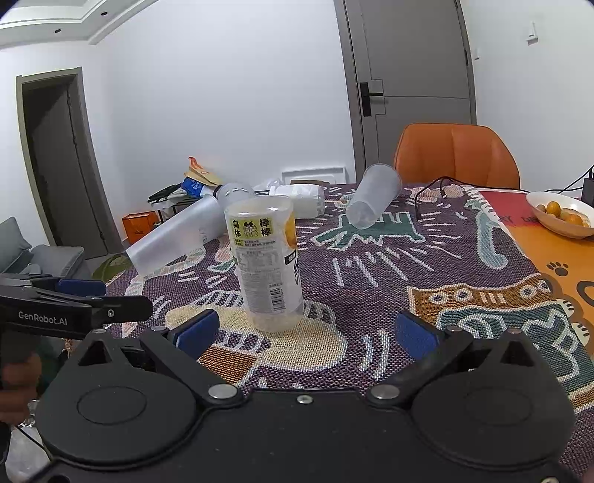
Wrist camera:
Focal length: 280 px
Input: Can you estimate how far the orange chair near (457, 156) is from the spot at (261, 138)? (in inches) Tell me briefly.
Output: Just about 55in.
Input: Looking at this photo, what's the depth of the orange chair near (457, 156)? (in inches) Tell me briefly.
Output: The depth is 33in.
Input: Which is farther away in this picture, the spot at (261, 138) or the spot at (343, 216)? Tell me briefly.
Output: The spot at (261, 138) is further.
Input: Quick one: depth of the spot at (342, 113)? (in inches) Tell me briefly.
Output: About 66in.
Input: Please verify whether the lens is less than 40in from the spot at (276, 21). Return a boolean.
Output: false
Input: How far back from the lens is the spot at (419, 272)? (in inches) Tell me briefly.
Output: Maybe 13in.
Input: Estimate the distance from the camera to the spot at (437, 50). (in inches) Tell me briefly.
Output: It's about 51in away.
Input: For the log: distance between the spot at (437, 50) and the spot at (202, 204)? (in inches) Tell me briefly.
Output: Approximately 70in.
